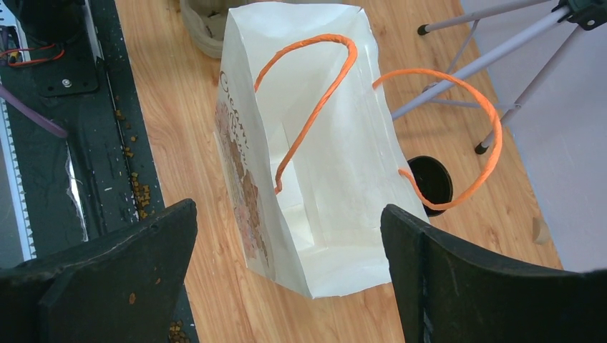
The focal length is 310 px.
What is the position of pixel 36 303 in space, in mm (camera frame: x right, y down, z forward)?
(-52, 26, 60)

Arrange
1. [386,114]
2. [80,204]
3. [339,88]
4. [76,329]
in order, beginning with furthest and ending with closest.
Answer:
[80,204] > [339,88] > [386,114] > [76,329]

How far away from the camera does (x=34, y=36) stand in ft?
1.284

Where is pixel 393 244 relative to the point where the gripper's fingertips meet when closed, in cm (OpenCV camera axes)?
(4.4, 1.3, -2.3)

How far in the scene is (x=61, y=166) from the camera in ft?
1.292

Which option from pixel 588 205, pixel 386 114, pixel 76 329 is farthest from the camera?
pixel 588 205

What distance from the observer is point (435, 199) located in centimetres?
46.5

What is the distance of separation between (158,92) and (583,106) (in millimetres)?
721

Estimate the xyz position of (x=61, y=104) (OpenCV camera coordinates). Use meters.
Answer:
(-0.321, -0.088, 0.408)

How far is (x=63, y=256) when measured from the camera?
81 mm

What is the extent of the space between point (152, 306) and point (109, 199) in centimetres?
36.4

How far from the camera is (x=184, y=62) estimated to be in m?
0.476

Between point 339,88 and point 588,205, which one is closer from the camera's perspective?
point 339,88

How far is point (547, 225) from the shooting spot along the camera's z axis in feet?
2.109

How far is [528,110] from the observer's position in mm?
626

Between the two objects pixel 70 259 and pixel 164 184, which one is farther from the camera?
pixel 164 184

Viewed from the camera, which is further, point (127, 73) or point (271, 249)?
point (127, 73)

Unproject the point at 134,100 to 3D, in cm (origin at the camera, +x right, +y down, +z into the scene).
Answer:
(-24.8, -10.4, 45.6)

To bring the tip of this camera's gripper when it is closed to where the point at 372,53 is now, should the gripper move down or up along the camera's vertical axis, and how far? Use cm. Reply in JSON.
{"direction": "up", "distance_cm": 11.6}

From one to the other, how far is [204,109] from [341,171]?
24.7 cm

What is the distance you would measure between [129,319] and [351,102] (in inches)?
10.00

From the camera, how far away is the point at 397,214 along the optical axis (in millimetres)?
122

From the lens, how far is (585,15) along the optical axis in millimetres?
336

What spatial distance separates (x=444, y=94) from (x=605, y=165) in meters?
0.296

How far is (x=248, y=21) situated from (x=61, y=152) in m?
0.333

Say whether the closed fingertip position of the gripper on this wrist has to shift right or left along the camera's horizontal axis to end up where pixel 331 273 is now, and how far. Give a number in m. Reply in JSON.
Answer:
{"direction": "right", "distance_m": 0.029}

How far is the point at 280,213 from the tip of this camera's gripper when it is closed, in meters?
0.054
